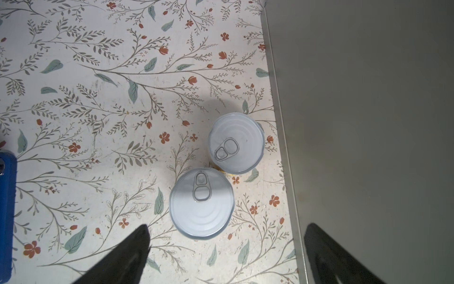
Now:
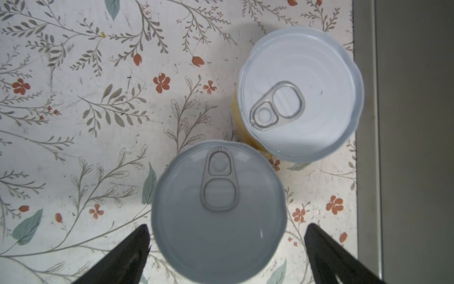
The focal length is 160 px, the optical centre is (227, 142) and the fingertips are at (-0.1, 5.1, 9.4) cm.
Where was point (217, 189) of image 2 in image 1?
[201, 191]
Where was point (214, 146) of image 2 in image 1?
[198, 170]
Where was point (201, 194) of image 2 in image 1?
[193, 194]
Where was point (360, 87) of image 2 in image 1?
[264, 137]
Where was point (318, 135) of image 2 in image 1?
[247, 160]
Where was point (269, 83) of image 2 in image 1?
[222, 138]
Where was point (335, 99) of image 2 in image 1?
[253, 143]
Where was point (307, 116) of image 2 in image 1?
[241, 152]
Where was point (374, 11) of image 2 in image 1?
[278, 92]
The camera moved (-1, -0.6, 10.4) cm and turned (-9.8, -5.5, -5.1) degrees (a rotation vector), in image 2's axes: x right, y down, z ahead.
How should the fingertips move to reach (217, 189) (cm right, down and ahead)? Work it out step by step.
In image 1: (201, 191)
Lens distortion: small, but non-square pixels can throw off triangulation
Depth by eye ≈ 9.0 cm
Right of the camera = (x - centre x) · depth / focal length = (217 - 227) · 9.0 / 160 = -0.6 cm
Down from the camera = (y - centre y) · depth / focal length = (189 - 142) · 9.0 / 160 = 2.6 cm
From the fingertips = (right, down, depth) - fingertips = (-0.6, 2.6, 9.0) - (-0.1, 5.1, 9.4) = (-0.5, -2.5, -0.4) cm
Between the fingers? no
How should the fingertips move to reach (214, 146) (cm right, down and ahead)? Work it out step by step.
In image 1: (198, 170)
Lens distortion: small
Corrected for the turn = (198, 170) rotated by (9.8, 5.5, 5.1) degrees = (213, 140)
Disparity in y = 140 - 146 = -6 px, too small to triangulate
Depth by eye ≈ 8.9 cm
Right of the camera = (x - centre x) · depth / focal length = (214 - 227) · 8.9 / 160 = -0.7 cm
Down from the camera = (y - centre y) · depth / focal length = (146 - 142) · 8.9 / 160 = 0.2 cm
From the fingertips = (right, down, depth) - fingertips = (-0.7, 0.2, 8.9) - (-0.1, 5.1, 9.4) = (-0.6, -4.9, -0.5) cm
Between the fingers? no
